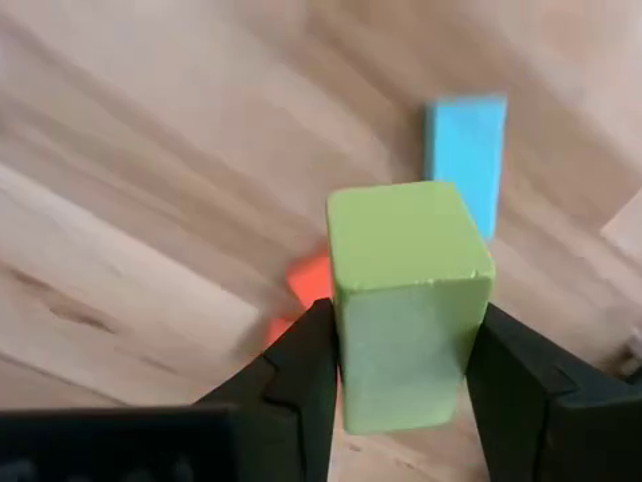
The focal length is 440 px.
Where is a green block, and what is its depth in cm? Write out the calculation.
Position in the image: (408, 322)
Edges: (335, 313), (489, 299)
Size in the image = √((489 - 335)² + (313 - 299)²) = 155 px
True size ≈ 2.9 cm
Depth = focal length · true size / size in the image = 440 · 2.9 / 155 = 8.2 cm
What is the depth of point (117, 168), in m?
0.19
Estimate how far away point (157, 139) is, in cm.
18.7
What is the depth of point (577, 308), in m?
0.23
